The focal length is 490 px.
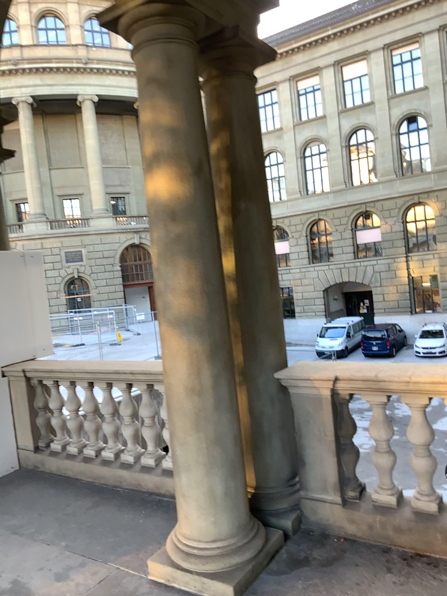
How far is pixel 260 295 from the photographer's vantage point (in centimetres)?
319

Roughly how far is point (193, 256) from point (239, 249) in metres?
0.65

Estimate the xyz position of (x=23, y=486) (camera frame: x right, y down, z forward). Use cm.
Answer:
(-171, 167, 423)

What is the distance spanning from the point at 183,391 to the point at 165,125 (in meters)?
1.42

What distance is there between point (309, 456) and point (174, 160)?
1953 mm

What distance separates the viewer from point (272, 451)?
3.20 m

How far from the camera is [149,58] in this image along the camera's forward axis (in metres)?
2.62

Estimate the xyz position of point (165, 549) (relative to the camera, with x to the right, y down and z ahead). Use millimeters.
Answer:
(-322, 1455, 2785)

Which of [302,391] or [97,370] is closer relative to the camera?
[302,391]

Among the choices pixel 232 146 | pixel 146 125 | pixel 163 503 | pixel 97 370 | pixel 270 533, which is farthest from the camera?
pixel 97 370

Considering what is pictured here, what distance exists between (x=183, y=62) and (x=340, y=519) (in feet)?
9.15

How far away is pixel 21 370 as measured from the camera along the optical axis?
4.61 metres

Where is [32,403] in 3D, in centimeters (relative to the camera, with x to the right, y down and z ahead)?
(-179, 105, 466)

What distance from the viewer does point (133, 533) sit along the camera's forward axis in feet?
10.6

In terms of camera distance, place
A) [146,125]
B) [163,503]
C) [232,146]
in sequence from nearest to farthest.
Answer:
[146,125] < [232,146] < [163,503]

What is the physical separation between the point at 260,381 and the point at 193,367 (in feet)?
2.34

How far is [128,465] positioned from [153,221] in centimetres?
232

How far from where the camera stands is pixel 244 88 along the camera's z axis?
10.5 feet

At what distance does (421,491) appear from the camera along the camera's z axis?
9.12 ft

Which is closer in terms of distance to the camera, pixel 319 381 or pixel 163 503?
pixel 319 381

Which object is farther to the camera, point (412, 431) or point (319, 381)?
point (319, 381)

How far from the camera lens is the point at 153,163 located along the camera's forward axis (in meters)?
2.64

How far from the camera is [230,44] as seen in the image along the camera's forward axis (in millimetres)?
3018
